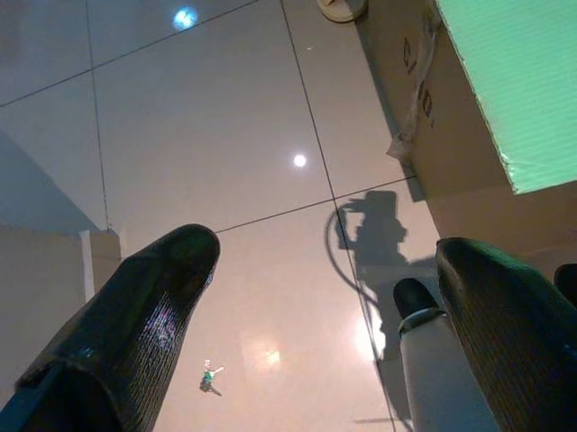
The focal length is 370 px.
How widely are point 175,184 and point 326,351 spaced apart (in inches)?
18.94

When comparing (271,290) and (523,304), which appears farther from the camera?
(271,290)

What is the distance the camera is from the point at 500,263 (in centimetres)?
7.8

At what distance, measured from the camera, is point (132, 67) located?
90.2cm

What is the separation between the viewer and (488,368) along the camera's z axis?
7.5cm

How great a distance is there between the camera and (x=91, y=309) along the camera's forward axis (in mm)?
64

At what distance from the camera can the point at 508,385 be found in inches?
2.68

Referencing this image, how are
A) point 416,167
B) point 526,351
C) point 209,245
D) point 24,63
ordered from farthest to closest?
point 24,63 > point 416,167 > point 209,245 > point 526,351

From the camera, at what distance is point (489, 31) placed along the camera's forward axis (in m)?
0.18

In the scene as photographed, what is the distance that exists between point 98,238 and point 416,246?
26.12 inches

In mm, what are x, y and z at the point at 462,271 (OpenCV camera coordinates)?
(40, 12, 86)

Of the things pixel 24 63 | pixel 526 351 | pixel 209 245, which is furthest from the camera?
pixel 24 63

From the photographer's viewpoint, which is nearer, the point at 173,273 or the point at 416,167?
the point at 173,273

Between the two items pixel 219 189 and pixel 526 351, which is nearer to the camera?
pixel 526 351

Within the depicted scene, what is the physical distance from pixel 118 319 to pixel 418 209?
2.307ft

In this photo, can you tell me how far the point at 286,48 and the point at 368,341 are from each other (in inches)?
25.48

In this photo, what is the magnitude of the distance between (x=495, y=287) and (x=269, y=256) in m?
0.69

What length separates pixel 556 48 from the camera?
17.2cm

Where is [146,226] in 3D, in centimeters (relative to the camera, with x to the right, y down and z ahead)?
(-32.7, 1.7, 82.2)

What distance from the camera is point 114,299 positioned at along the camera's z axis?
6.5 centimetres

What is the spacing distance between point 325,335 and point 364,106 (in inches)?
18.45

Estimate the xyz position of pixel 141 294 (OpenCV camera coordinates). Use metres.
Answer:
(-0.027, 0.014, 0.067)

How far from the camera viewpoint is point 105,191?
0.86 metres
